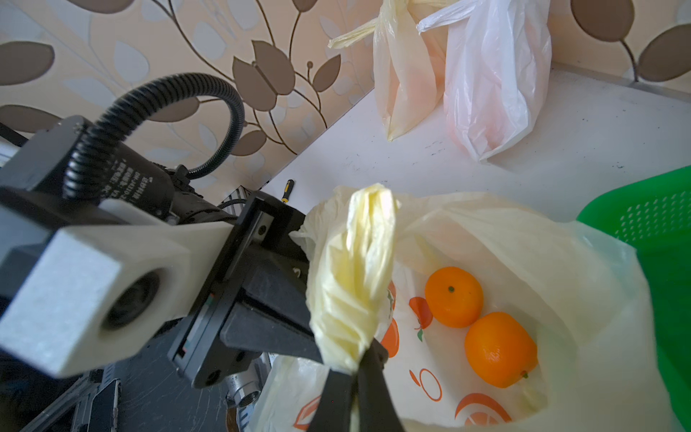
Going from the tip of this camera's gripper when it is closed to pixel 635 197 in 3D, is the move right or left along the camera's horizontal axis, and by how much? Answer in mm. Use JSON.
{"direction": "right", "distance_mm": 293}

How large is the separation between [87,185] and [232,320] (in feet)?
0.268

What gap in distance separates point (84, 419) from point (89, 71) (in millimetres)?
742

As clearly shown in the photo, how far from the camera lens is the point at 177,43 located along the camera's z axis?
20.39 inches

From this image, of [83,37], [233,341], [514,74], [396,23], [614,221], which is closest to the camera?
[233,341]

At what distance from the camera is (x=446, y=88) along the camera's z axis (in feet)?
1.442

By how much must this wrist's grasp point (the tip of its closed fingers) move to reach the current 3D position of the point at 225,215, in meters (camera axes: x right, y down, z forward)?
(-0.088, -0.048, 0.073)

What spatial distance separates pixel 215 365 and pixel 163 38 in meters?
0.642

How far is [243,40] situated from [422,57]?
416 millimetres

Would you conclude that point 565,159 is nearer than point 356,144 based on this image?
Yes

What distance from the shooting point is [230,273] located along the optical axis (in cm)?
13.2

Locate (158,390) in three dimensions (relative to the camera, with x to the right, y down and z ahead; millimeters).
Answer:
(-425, 367, 531)

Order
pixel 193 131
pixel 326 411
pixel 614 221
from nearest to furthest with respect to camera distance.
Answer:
pixel 326 411 → pixel 614 221 → pixel 193 131

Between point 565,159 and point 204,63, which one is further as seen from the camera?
point 204,63

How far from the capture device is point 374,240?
0.280 ft

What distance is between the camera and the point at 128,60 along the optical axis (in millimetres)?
502

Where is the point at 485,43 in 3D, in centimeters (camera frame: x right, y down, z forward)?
(19.4, -22.7, 34.9)

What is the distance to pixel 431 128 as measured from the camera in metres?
0.530

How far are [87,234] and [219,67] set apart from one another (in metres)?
0.651

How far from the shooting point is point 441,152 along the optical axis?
48.8cm

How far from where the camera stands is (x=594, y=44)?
0.425 m

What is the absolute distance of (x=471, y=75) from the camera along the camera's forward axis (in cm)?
36.5

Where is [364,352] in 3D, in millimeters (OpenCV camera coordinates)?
(4, 43, 80)

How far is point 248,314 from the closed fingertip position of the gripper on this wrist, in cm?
6.2

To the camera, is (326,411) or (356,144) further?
(356,144)

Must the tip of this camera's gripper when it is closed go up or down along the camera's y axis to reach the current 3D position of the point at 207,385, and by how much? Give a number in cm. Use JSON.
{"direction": "down", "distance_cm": 3.8}

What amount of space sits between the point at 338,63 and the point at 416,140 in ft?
1.149
